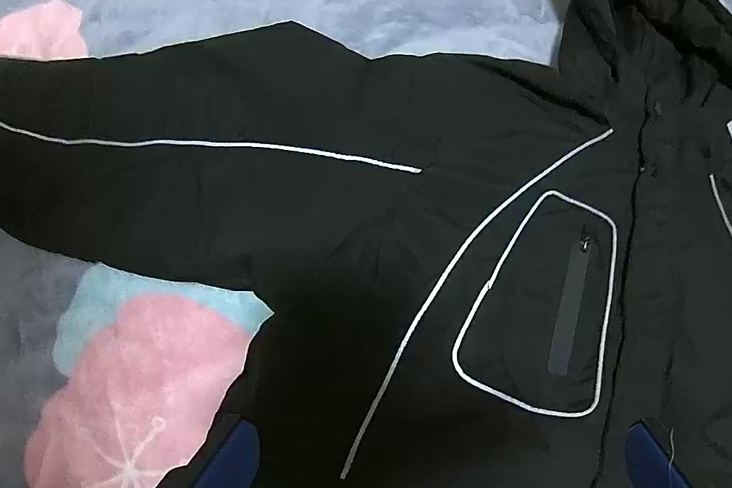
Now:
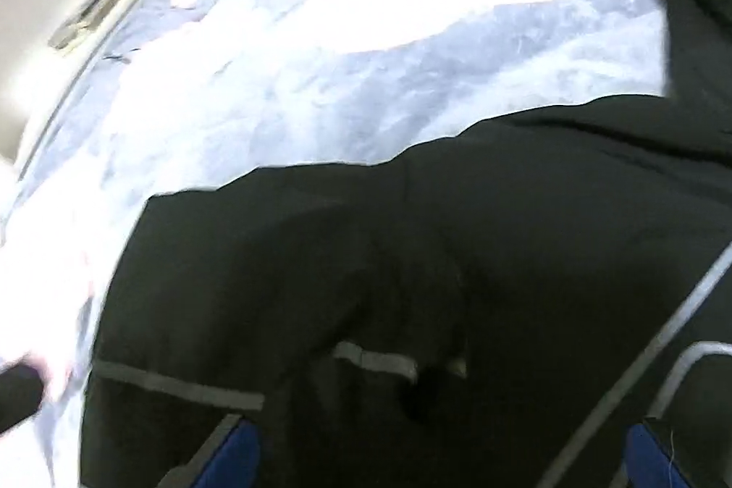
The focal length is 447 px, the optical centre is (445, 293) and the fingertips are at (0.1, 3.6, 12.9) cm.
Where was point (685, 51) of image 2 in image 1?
[569, 48]
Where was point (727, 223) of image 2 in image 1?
[569, 139]
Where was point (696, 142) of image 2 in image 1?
[565, 95]
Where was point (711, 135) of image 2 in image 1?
[574, 93]
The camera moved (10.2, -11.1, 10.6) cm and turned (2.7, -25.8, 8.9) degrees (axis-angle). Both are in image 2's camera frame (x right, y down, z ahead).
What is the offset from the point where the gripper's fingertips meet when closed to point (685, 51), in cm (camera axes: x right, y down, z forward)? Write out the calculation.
Same point in image 1: (569, 48)
Lens distortion: too large to triangulate
Depth by eye ≈ 19.7 cm
Right of the camera ≈ 13.4 cm
Down from the camera ≈ -13.6 cm
From the fingertips = (right, down, depth) - fingertips = (13.4, -13.6, 19.7) - (0.1, 3.6, 12.9) = (13.3, -17.2, 6.8) cm
Between the fingers? no
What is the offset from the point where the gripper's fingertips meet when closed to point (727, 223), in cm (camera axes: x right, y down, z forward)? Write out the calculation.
Same point in image 1: (569, 139)
Lens distortion: too large to triangulate
Depth by eye ≈ 18.0 cm
Right of the camera ≈ 13.4 cm
Down from the camera ≈ -3.3 cm
From the fingertips = (right, down, depth) - fingertips = (13.4, -3.3, 18.0) - (0.1, 3.6, 12.9) = (13.3, -6.9, 5.1) cm
Between the fingers? no
